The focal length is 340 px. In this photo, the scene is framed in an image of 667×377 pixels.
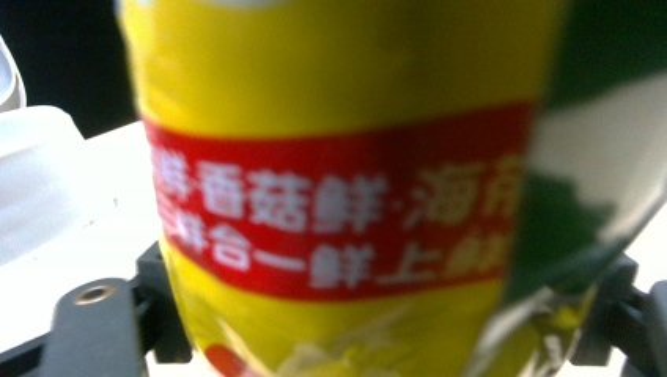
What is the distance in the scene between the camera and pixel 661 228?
0.595ft
